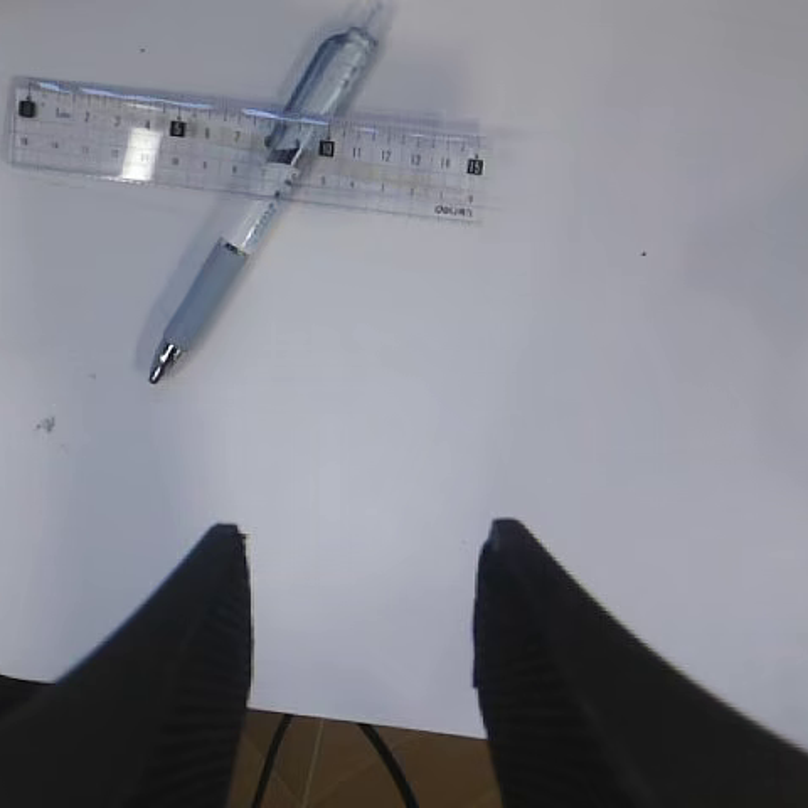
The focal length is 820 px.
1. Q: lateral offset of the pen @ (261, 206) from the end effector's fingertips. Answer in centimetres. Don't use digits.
left three centimetres
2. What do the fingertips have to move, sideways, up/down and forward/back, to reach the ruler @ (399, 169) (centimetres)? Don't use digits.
right two centimetres / up two centimetres / forward nineteen centimetres
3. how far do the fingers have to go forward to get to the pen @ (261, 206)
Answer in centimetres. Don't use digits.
eighteen centimetres
